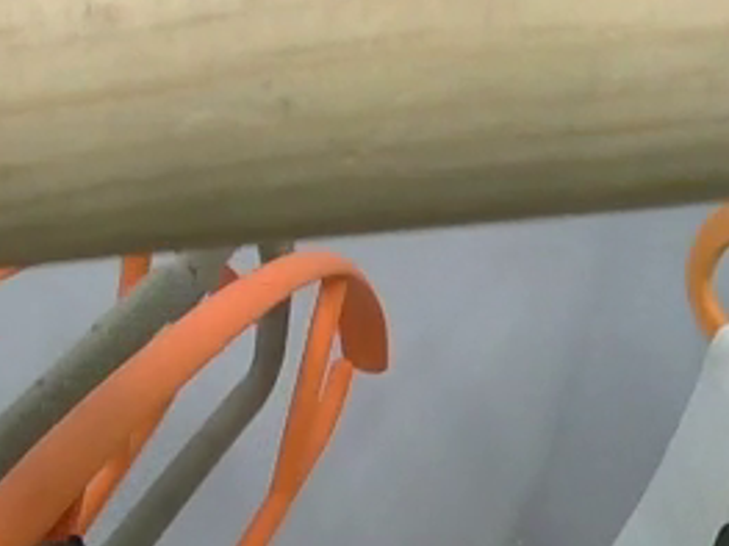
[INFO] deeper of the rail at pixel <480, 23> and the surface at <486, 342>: the surface at <486, 342>
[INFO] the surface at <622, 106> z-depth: 7.5 centimetres
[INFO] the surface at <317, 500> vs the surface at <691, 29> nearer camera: the surface at <691, 29>
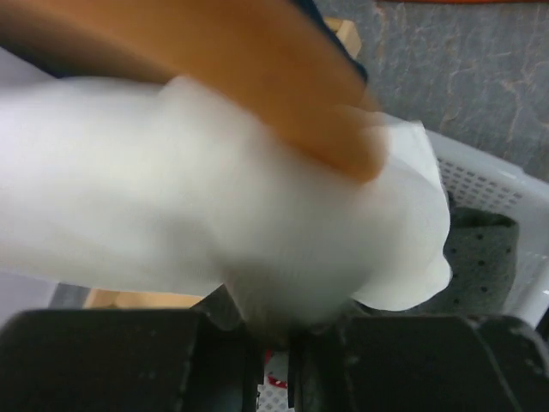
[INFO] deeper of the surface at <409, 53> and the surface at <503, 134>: the surface at <409, 53>
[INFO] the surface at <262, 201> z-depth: 9.8 centimetres
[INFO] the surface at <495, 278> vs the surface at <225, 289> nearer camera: the surface at <225, 289>
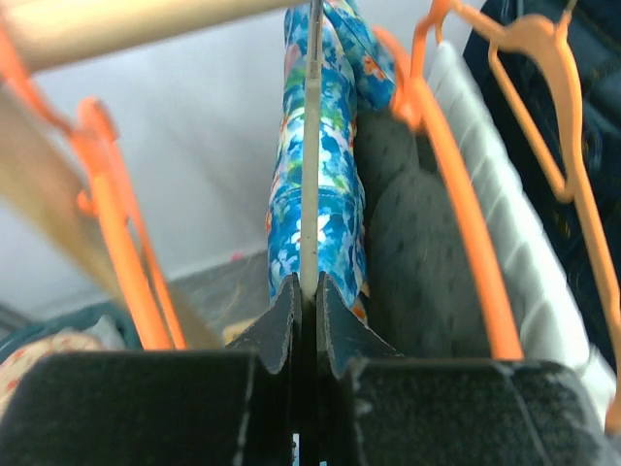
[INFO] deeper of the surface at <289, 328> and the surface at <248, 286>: the surface at <248, 286>
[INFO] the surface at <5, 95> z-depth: 17.4 centimetres
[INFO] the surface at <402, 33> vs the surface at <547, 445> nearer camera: the surface at <547, 445>
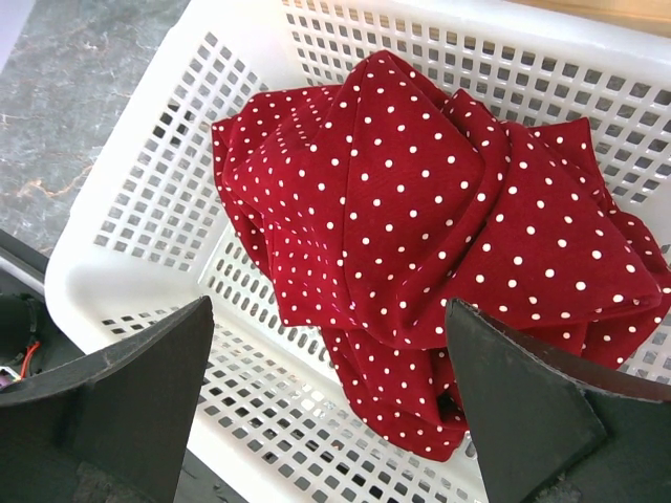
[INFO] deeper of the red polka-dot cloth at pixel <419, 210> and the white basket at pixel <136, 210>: the white basket
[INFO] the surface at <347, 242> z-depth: 18.5 centimetres
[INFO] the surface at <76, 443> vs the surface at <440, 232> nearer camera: the surface at <76, 443>
